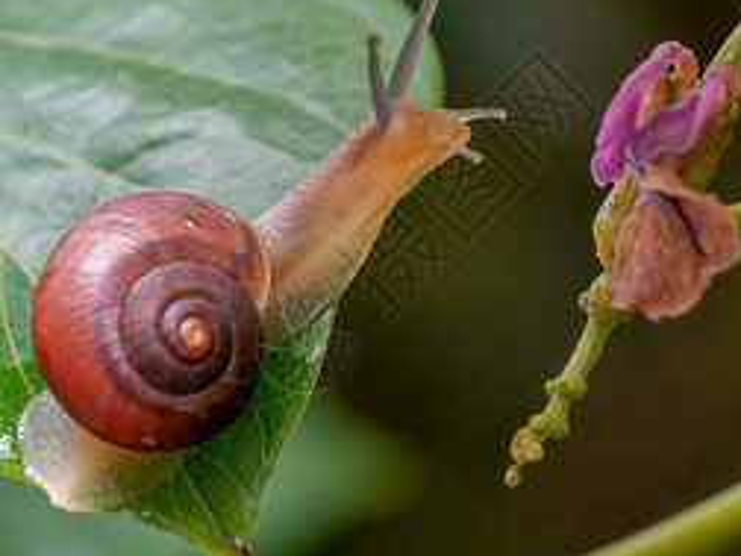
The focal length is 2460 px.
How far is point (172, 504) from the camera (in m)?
0.16
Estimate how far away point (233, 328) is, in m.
0.17
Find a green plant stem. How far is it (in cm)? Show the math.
Pixel: (566, 386)
Opposite edges: (513, 486), (607, 286)
Apparent size = sqrt((607 - 513)**2 + (486 - 286)**2) = 221 px
Real size ~ 1.3 cm
Depth = focal length * real size / apparent size = 2460 * 1.3 / 221 = 14.5 cm
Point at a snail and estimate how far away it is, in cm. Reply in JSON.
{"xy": [213, 292], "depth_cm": 16.7}
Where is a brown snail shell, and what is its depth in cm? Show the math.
Pixel: (154, 319)
Opposite edges: (122, 445), (183, 195)
Apparent size = sqrt((183 - 122)**2 + (445 - 195)**2) = 257 px
Real size ~ 1.7 cm
Depth = focal length * real size / apparent size = 2460 * 1.7 / 257 = 16.3 cm
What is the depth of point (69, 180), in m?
0.17
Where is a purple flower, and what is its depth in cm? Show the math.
Pixel: (660, 169)
Opposite edges: (666, 316), (671, 42)
Apparent size = sqrt((671 - 666)**2 + (316 - 42)**2) = 274 px
Real size ~ 1.6 cm
Depth = focal length * real size / apparent size = 2460 * 1.6 / 274 = 14.4 cm
